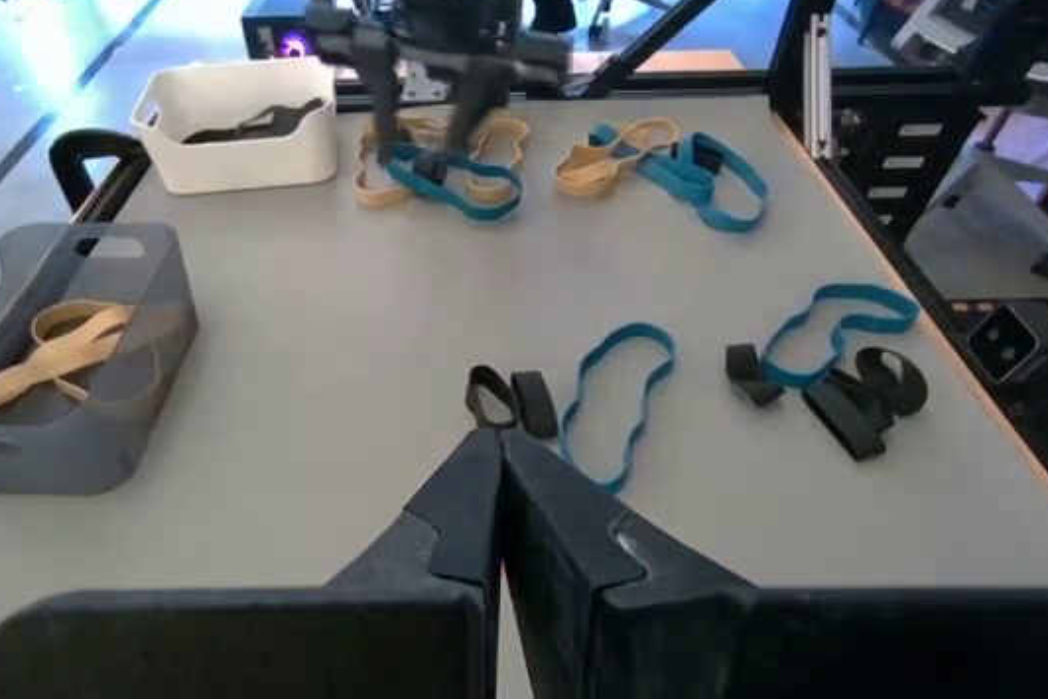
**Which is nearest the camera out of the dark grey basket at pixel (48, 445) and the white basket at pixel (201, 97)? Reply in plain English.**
Should be the dark grey basket.

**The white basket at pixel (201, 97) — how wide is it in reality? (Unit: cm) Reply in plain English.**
About 18.7 cm.

